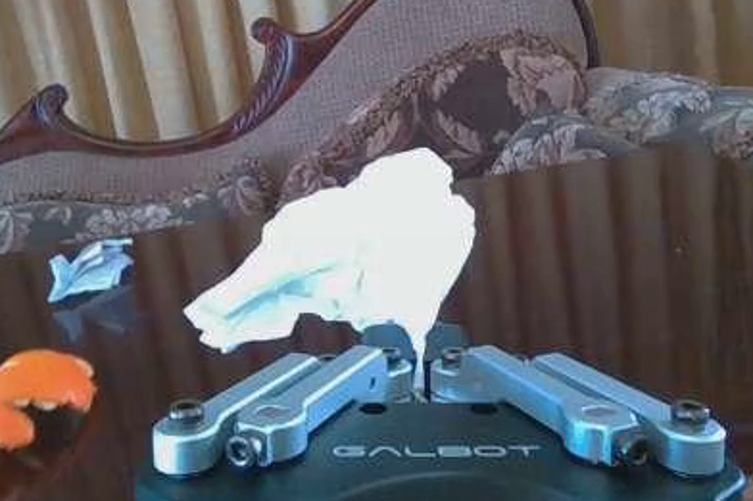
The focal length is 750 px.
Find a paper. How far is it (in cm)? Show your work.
Location: (102, 260)
Opposite edges: (55, 277), (131, 257)
Size in pixels = √((131 - 55)² + (277 - 257)²) = 79 px
True size ≈ 6.1 cm
Depth = focal length · true size / size in pixels = 750 · 6.1 / 79 = 57.9 cm
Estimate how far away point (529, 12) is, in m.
1.811
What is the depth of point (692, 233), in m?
0.520
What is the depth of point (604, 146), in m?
1.183
